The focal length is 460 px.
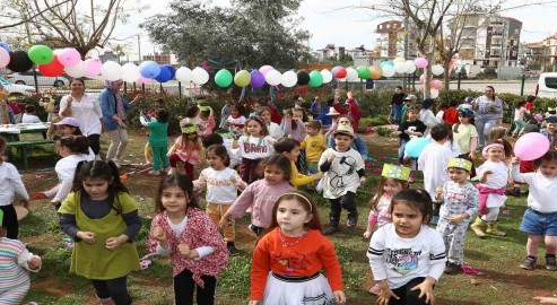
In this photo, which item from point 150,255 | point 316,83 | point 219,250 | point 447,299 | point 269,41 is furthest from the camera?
point 269,41

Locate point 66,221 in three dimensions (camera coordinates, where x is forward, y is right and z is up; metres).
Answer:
(3.48, -1.54, -0.50)

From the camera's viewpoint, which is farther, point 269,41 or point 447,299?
point 269,41

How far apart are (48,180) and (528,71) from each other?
232 feet

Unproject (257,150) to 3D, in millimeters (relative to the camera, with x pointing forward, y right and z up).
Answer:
(6633, -300, 25)

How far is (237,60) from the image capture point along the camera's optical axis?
773 inches

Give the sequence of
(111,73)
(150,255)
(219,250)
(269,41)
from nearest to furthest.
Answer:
(219,250) → (150,255) → (111,73) → (269,41)

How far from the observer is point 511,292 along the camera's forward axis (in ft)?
14.7

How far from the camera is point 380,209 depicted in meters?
4.71

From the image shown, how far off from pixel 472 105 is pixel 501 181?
581 cm

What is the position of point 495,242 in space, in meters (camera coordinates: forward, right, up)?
(5.81, 2.79, -1.15)

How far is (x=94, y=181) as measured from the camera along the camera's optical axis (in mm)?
3392

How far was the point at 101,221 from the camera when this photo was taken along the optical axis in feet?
11.4

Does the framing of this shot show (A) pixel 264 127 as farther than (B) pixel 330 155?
Yes

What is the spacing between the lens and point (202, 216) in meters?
3.47

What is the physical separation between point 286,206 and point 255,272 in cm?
49

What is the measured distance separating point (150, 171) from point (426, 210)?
7.42 meters

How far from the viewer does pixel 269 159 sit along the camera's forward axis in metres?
4.44

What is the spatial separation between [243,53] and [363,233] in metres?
16.0

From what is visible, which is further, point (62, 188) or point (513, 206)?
point (513, 206)

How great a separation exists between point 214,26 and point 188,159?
15.1m

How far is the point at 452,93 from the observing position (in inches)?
751

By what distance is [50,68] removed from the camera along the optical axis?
30.7ft
